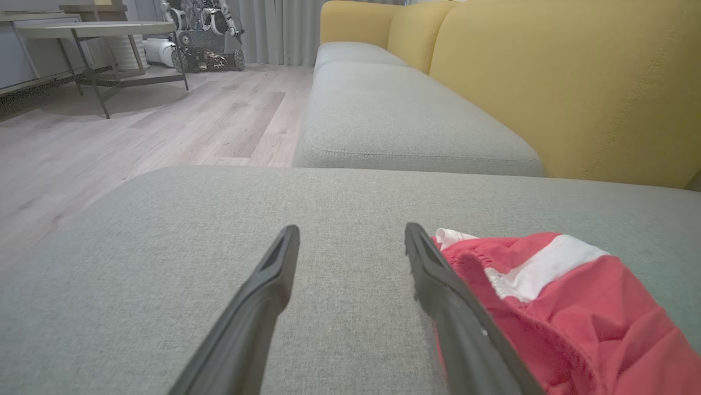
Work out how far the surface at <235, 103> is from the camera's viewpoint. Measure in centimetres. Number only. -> 183.6
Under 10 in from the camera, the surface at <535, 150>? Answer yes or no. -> no
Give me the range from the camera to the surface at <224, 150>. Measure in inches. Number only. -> 48.6
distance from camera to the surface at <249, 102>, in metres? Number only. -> 1.860
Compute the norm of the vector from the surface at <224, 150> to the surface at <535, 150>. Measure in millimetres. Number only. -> 1202
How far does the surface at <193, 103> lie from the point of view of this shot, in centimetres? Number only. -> 179.0
